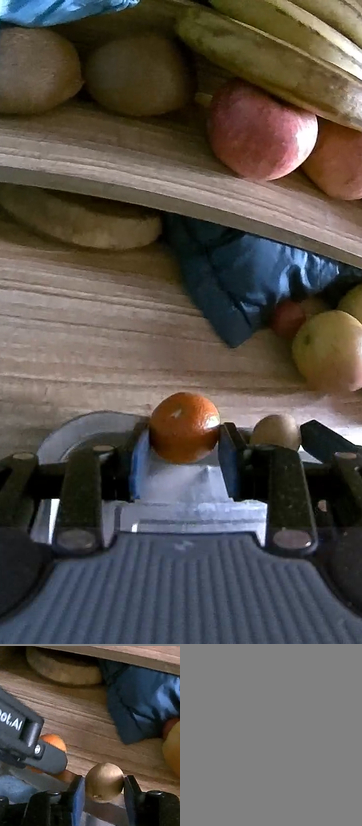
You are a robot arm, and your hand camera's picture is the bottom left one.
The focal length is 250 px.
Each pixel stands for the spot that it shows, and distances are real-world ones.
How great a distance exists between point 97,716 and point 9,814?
0.583 feet

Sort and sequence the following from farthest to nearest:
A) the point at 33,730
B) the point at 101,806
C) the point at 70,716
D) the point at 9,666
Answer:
the point at 9,666 → the point at 70,716 → the point at 101,806 → the point at 33,730

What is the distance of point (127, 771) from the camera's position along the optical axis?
0.211 meters

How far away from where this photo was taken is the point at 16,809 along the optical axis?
3.52 inches

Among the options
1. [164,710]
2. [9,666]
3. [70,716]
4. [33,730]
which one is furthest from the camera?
[9,666]

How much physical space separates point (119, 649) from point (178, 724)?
0.085 m

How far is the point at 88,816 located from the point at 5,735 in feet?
0.371

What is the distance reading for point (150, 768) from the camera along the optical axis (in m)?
0.211

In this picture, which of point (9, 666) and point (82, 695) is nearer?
point (82, 695)

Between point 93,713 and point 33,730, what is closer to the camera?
point 33,730

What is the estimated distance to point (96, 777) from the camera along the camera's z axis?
142mm

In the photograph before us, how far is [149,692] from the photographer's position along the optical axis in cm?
21.5

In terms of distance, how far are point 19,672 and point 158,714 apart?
186 millimetres

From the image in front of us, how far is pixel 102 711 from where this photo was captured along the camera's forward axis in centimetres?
25.6

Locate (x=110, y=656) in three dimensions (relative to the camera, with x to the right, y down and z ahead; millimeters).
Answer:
(18, -72, 220)

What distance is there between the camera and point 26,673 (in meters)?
0.306

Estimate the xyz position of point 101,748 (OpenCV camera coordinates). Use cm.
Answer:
(1.1, 1.1, 22.8)

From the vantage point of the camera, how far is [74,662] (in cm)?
26.7

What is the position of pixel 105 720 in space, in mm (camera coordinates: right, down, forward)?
(15, -15, 248)

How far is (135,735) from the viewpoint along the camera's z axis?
0.228 metres

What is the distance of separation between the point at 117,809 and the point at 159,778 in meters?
0.050

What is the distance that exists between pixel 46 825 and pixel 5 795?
0.471 feet

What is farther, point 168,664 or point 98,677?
point 98,677
